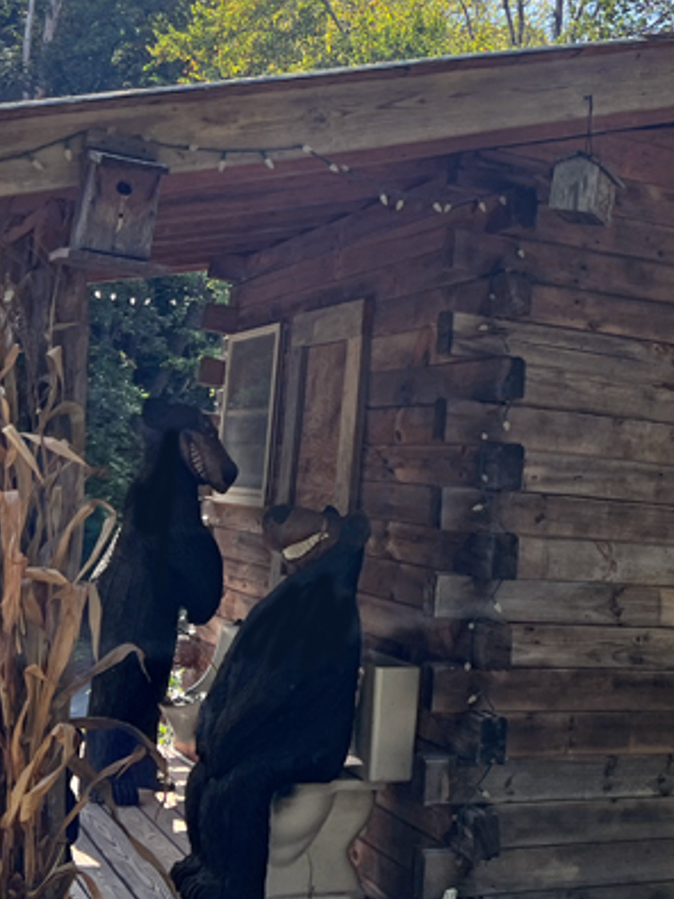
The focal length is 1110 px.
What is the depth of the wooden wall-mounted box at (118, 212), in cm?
302.1
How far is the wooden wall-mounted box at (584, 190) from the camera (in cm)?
381.2
